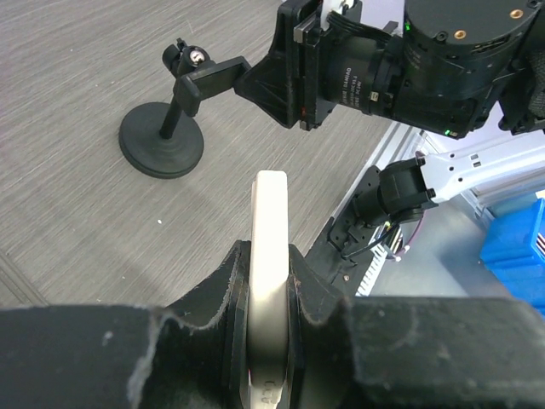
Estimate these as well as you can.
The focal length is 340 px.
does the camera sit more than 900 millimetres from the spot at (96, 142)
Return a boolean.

false

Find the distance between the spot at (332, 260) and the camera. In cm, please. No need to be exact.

I'd estimate 53 centimetres.

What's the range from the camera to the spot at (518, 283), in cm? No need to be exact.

The camera is 69 centimetres from the spot at (518, 283).

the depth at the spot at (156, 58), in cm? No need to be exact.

50 centimetres from the camera.

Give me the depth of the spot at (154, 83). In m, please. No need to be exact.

It's roughly 0.48 metres from the lens.

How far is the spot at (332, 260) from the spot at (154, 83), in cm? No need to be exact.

That's roughly 38 centimetres.

